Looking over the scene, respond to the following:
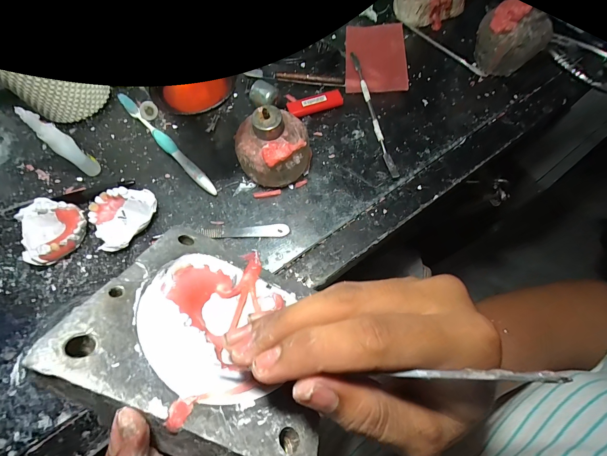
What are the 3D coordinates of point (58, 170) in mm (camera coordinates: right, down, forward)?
(-281, -66, 334)

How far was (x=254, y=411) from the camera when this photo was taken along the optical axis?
135 mm

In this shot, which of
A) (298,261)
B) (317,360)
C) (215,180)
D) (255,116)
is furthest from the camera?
(215,180)

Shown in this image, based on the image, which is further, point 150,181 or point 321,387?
point 150,181

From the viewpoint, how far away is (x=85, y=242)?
0.300m

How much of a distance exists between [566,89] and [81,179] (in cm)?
58.2

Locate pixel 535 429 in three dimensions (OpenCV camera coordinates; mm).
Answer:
(142, 124, 178)

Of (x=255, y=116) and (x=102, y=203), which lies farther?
(x=102, y=203)

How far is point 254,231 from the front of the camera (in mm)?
302

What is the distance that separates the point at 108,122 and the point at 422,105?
38.6cm

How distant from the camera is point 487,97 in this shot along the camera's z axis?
0.352m

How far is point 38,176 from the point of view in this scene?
331 millimetres

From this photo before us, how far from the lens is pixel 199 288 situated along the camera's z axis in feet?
0.575

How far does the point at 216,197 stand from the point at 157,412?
0.755ft

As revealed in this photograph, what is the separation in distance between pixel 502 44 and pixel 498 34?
1.2cm

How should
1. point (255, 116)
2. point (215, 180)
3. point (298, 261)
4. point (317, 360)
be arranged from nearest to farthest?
point (317, 360), point (255, 116), point (298, 261), point (215, 180)

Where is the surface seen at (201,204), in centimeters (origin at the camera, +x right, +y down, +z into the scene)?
(-11.0, -2.6, 31.5)

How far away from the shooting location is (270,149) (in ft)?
0.892

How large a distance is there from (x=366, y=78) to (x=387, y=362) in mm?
344

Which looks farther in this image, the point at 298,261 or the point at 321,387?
the point at 298,261

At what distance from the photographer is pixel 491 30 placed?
32.2cm

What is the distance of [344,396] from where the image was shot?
0.117 metres

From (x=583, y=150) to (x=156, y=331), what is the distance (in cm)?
68.7
